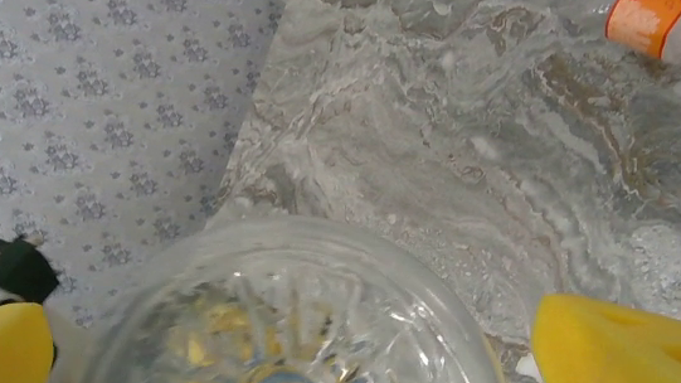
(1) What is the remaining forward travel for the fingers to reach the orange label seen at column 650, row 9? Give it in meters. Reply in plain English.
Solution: The forward offset of the orange label seen at column 650, row 9 from the gripper's fingertips along the gripper's pointing direction is 0.252 m.
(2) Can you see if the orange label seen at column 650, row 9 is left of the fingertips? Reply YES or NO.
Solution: NO
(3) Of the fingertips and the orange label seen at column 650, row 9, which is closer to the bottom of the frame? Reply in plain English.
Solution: The fingertips are nearer the bottom of the frame than the orange label seen at column 650, row 9.
